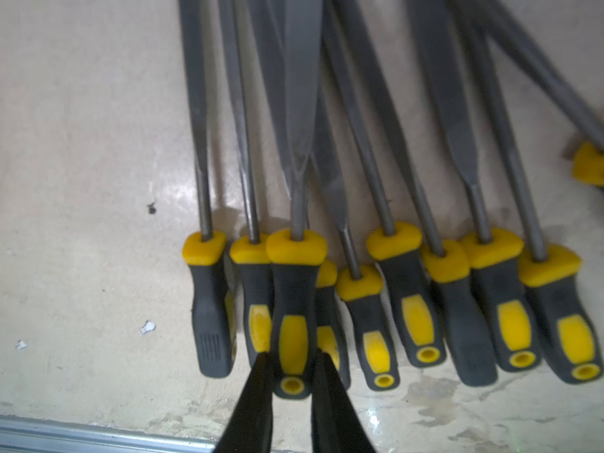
(1) Estimate the camera's range to the gripped file @ (295,314). (Unit: cm) Round it. Digits only.
Solution: 8
(2) What's the spatial distance between the spot at pixel (555,156) and the gripped file @ (295,314), in cm? Round it. Digits only.
Solution: 9
(3) Compute the norm of the vector from the spot at pixel (395,313) to the spot at pixel (22,210). (Unit: cm) Round it. Digits only.
Solution: 15
(4) How far off is the spot at pixel (116,15) from whoever took this picture, in cm? Round it. Digits only.
Solution: 6
(5) Using depth, how far is the spot at pixel (116,15) from the spot at pixel (77,142), in cm? Round it. Digits only.
Solution: 4
(6) Camera distance of the spot at pixel (217,346), in cm? Round it. Digits only.
Solution: 10
(7) How far is the spot at pixel (268,428) located from the spot at pixel (217,346), in cm? Round it. Digits only.
Solution: 3
(8) Quick one: depth of the spot at pixel (395,313), in cm? Round it. Digits only.
Solution: 10
